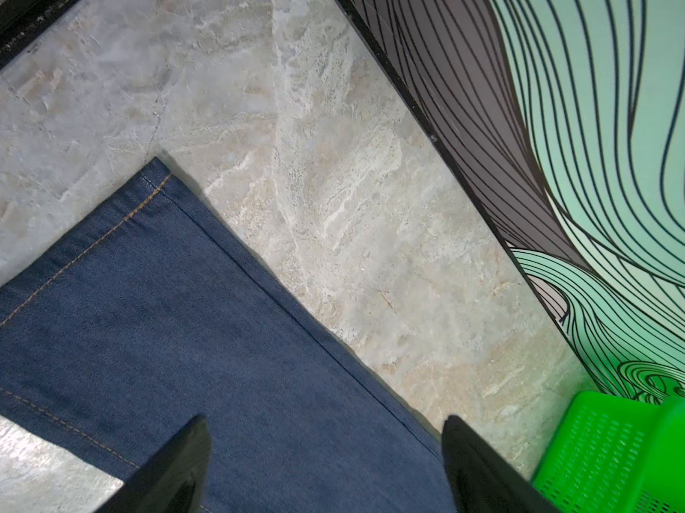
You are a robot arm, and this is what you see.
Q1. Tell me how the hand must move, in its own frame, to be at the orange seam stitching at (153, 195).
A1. 112 millimetres to the left; 40 millimetres up; 131 millimetres forward

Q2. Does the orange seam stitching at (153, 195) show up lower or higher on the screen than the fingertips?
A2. higher

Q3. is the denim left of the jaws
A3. yes

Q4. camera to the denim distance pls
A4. 199 millimetres

